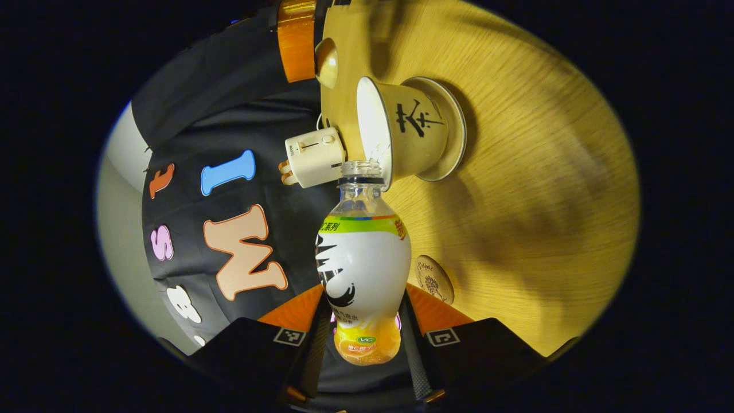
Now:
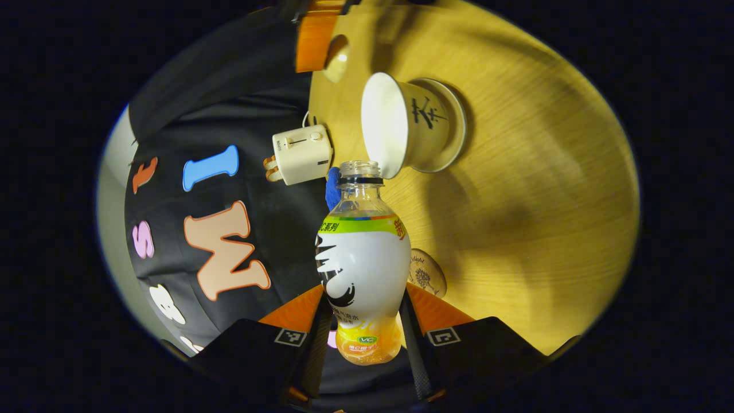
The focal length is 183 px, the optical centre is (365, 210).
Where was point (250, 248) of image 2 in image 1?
[268, 250]
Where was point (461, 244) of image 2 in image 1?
[468, 253]
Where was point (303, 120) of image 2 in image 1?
[317, 122]
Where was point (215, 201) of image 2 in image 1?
[233, 204]
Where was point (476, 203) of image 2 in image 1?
[482, 212]
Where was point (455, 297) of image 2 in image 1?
[463, 306]
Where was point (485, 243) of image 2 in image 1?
[491, 254]
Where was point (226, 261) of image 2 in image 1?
[244, 263]
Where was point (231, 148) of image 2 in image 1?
[247, 153]
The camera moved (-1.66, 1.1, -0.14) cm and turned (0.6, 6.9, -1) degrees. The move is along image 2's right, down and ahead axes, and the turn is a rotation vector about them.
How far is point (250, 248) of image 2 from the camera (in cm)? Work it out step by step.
Same point in image 1: (268, 250)
Lens distortion: too large to triangulate
Depth ≈ 49.8 cm
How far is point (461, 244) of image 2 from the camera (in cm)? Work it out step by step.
Same point in image 1: (468, 253)
Lens distortion: too large to triangulate
Depth ≈ 15.7 cm
